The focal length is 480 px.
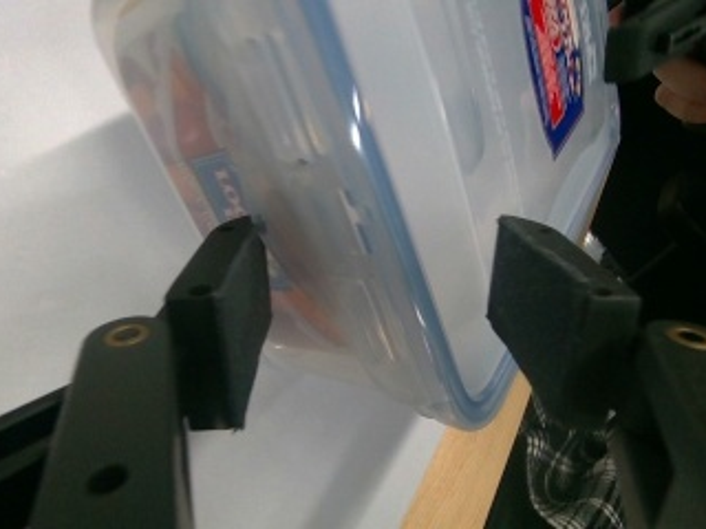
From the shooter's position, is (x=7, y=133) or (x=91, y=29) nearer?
(x=7, y=133)

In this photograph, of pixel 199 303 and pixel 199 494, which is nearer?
pixel 199 303

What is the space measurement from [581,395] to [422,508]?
0.401 ft

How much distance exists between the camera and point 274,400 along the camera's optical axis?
0.473 feet

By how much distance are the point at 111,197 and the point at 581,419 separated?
128 mm

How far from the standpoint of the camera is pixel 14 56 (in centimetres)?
13.0

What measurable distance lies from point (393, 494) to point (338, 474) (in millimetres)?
23

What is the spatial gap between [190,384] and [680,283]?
1.453 feet

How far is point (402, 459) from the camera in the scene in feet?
0.545

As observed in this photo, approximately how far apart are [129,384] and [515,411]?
0.702 ft

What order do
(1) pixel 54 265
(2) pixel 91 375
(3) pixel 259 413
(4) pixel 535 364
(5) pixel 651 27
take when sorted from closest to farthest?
(2) pixel 91 375
(4) pixel 535 364
(1) pixel 54 265
(3) pixel 259 413
(5) pixel 651 27

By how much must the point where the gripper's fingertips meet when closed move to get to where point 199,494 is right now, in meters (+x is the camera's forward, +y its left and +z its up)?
(0.010, 0.049, -0.053)

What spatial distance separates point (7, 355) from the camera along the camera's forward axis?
0.108 m

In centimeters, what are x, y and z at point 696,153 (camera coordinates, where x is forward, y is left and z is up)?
(38.7, -27.8, 9.0)

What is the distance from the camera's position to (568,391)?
0.256 feet

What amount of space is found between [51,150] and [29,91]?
0.060ft

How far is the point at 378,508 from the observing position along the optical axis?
15.4 cm

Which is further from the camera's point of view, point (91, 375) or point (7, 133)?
point (7, 133)

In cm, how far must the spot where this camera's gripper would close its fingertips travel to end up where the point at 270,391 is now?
5.7

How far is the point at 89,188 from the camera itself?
131mm

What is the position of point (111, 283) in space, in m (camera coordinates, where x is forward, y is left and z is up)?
(0.127, 0.065, -0.005)

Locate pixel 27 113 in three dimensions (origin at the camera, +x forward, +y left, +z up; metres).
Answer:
(0.128, 0.089, 0.041)

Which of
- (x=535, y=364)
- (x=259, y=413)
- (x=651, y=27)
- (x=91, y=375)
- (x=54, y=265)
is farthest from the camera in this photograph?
(x=651, y=27)

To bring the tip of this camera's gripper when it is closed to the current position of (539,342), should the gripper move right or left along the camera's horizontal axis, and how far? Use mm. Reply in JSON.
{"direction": "right", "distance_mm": 24}

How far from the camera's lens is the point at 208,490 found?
12.4 cm

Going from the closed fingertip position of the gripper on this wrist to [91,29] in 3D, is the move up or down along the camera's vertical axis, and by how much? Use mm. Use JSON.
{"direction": "up", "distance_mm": 80}

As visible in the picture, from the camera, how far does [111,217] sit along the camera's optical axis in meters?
0.133
